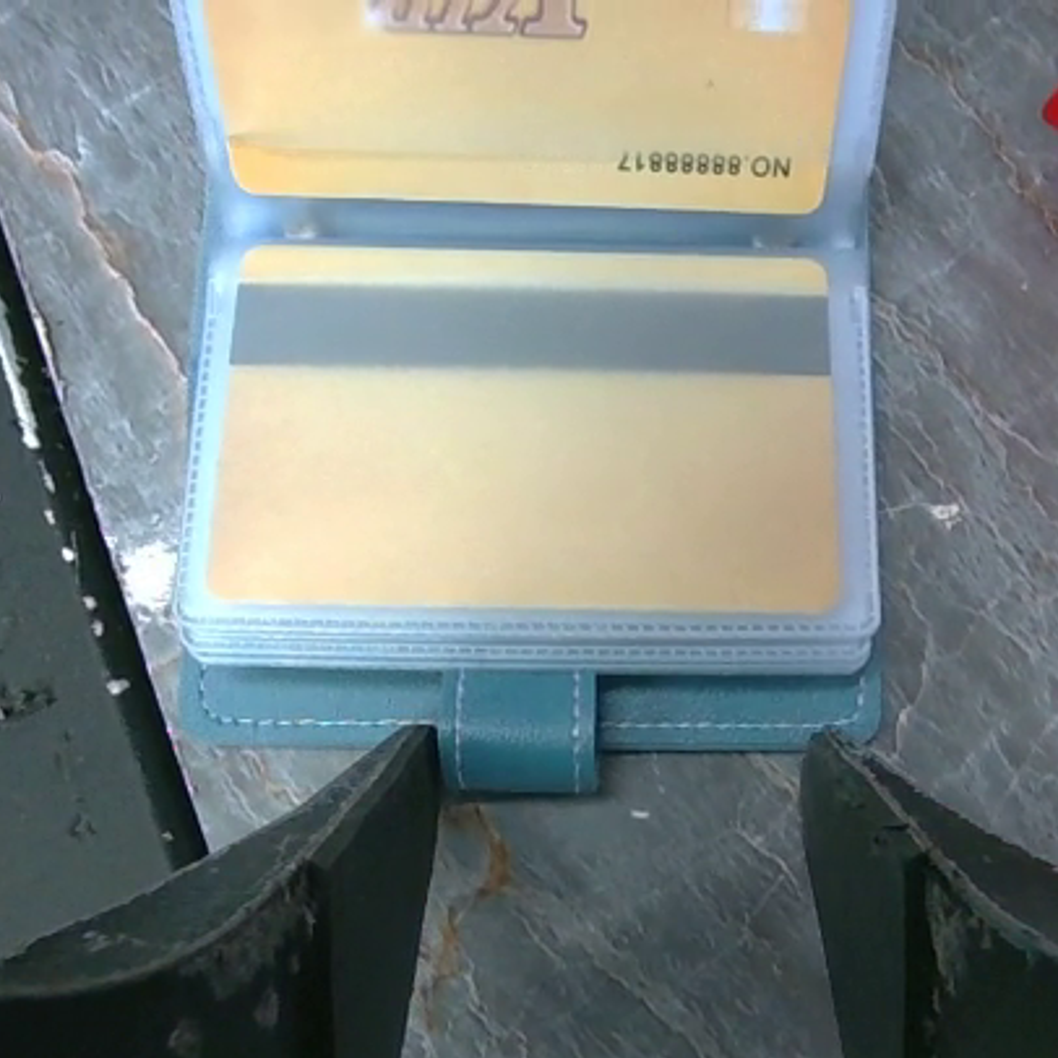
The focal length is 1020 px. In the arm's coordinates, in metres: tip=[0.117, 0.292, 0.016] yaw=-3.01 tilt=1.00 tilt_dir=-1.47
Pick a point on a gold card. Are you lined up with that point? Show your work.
Gold card: at (470, 102)
Where the gripper would land if it went straight down: (616, 749)
Offset right in the picture ~ -0.020 m
Offset up in the picture ~ 0.087 m
Picture right, in the arm's axes = (cos(yaw), sin(yaw)) = (cos(-3.01), sin(-3.01)) = (-0.991, -0.131)
Picture up, in the arm's axes = (-sin(yaw), cos(yaw)) = (0.131, -0.991)
Move = offset right * picture right + offset up * picture up = -0.020 * (-0.991, -0.131) + 0.087 * (0.131, -0.991) = (0.031, -0.084) m
New position = tip + move = (0.117, 0.292) + (0.031, -0.084) = (0.148, 0.208) m
Length of the move = sqrt(0.031**2 + (-0.084)**2) = 0.090 m
Lined up (within 0.02 m)? 0.090 >= 0.02, so no
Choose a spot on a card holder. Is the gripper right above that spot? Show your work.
Card holder: at (535, 384)
Where the gripper would land if it went straight down: (616, 749)
Offset right in the picture ~ -0.011 m
Offset up in the picture ~ 0.051 m
Picture right, in the arm's axes = (cos(yaw), sin(yaw)) = (cos(-3.01), sin(-3.01)) = (-0.991, -0.131)
Picture up, in the arm's axes = (-sin(yaw), cos(yaw)) = (0.131, -0.991)
Move = offset right * picture right + offset up * picture up = -0.011 * (-0.991, -0.131) + 0.051 * (0.131, -0.991) = (0.018, -0.049) m
New position = tip + move = (0.117, 0.292) + (0.018, -0.049) = (0.135, 0.243) m
Length of the move = sqrt(0.018**2 + (-0.049)**2) = 0.052 m
Lined up (within 0.02 m)? 0.052 >= 0.02, so no
